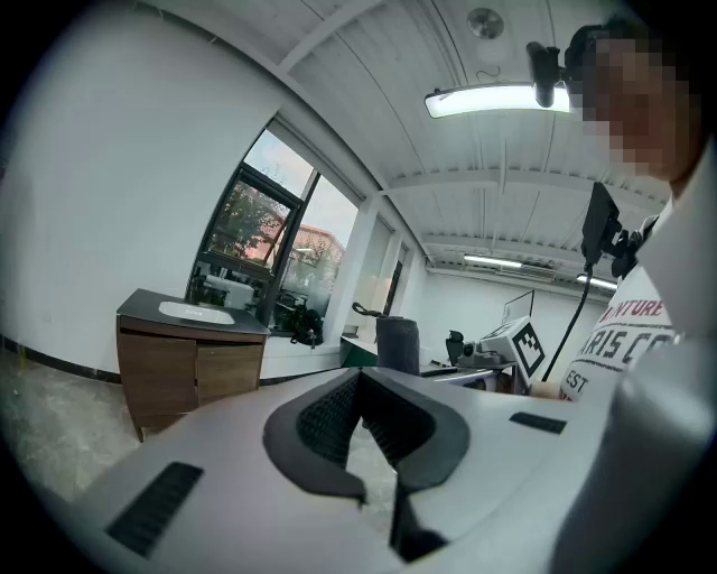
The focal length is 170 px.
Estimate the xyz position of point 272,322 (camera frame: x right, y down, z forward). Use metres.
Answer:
(-0.994, 0.417, 1.815)

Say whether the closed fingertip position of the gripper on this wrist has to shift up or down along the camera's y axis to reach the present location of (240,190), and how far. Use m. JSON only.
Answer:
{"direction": "up", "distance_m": 0.963}

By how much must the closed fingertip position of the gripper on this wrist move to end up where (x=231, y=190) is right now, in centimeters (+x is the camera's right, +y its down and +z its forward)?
(-113.4, -90.5, 105.9)

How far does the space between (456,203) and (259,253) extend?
279.8 cm

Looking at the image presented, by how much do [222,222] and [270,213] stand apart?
500mm

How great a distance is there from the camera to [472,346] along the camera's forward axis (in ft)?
0.658

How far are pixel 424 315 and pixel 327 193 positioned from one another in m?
3.653

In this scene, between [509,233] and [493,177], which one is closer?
[493,177]

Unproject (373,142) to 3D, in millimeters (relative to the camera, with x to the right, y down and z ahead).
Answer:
(177, -1725, 1676)

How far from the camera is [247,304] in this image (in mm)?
1609

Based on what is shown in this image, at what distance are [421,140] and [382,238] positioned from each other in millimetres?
1688

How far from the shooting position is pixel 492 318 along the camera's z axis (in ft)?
11.031

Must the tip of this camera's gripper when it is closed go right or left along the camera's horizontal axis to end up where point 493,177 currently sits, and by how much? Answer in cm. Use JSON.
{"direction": "right", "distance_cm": 151.5}

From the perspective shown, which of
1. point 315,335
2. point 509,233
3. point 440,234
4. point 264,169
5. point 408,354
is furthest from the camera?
point 440,234

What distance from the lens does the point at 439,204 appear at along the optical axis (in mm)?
2441

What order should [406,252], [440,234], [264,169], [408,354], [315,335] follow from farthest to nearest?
[406,252], [440,234], [315,335], [264,169], [408,354]

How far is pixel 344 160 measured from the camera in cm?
179.1

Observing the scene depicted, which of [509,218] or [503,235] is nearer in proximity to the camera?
[509,218]

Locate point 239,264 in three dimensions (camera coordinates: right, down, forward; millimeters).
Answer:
(-1105, -206, 1371)

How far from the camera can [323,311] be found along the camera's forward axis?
242.4 centimetres

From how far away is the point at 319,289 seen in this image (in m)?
2.310

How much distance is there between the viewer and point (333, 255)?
2363 mm

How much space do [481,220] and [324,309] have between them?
2.964m

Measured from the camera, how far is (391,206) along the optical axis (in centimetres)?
270.9

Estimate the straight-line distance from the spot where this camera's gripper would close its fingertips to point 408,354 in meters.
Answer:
0.080

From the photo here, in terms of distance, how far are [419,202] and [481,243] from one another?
153.5 centimetres

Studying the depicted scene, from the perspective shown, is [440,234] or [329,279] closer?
[329,279]
